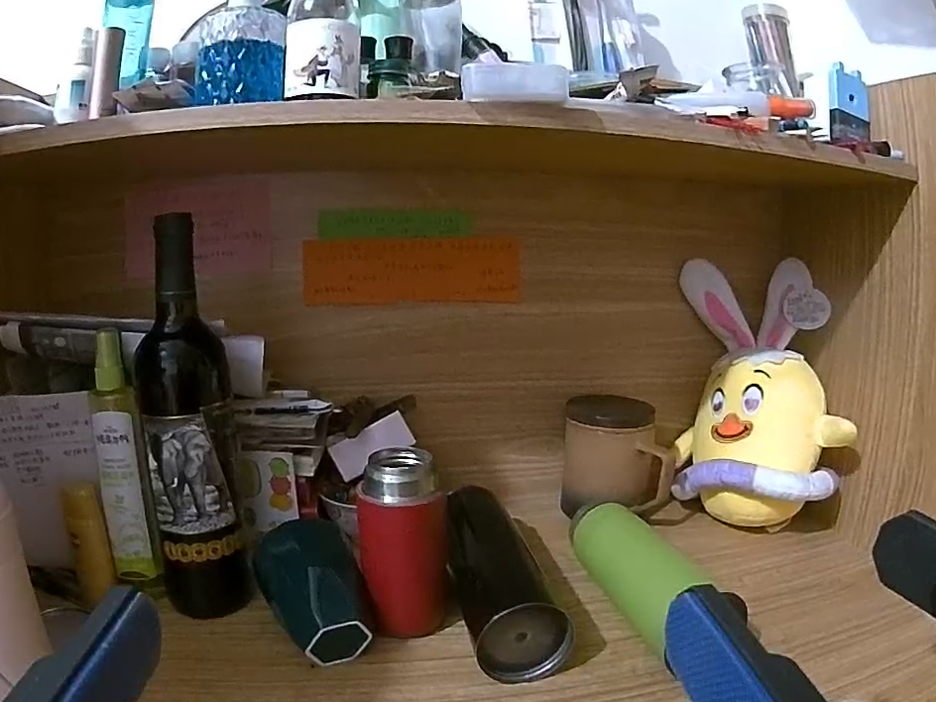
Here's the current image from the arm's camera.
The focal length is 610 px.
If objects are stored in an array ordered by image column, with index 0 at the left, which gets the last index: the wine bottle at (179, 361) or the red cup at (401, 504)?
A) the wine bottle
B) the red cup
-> B
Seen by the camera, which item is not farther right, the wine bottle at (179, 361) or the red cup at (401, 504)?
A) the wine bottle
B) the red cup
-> A
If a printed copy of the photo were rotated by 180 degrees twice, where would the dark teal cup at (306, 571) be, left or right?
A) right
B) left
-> B
